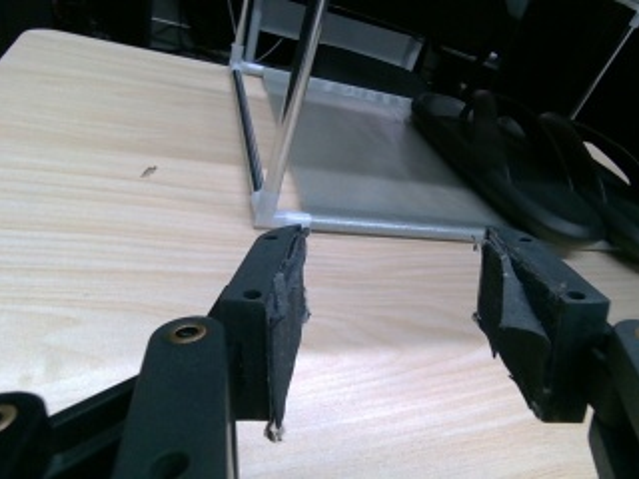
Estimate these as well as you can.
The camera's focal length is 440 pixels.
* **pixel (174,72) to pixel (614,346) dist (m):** 0.43
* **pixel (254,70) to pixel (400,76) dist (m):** 0.98
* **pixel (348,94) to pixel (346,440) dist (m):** 0.39
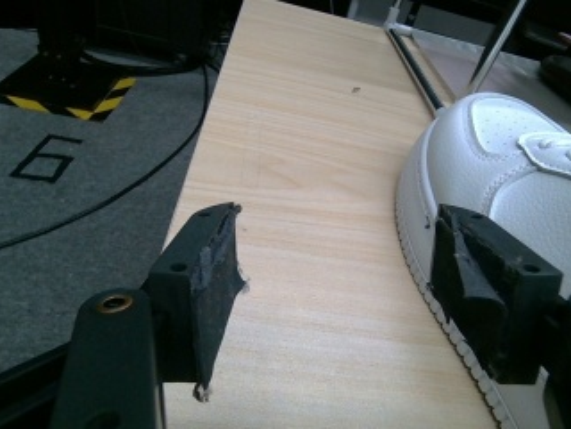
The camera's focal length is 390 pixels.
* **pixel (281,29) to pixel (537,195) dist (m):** 0.33
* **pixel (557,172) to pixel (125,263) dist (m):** 0.91
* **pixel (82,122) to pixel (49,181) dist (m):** 0.29
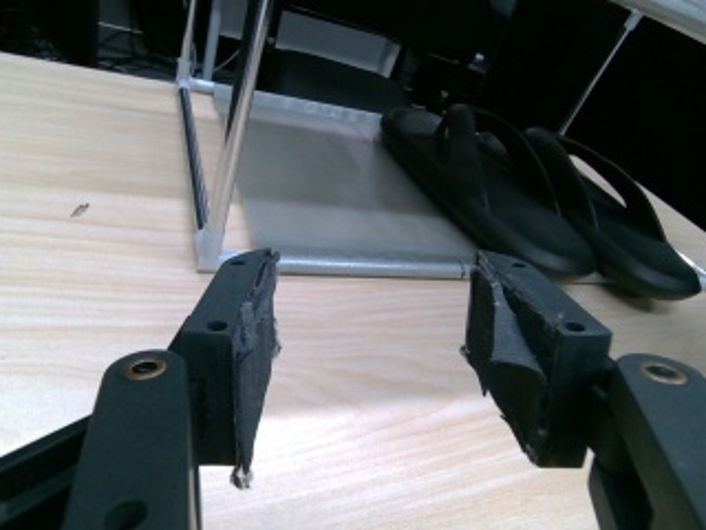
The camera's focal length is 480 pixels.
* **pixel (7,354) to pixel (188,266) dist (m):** 0.10
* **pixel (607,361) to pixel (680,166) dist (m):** 1.26
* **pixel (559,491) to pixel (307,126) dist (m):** 0.35
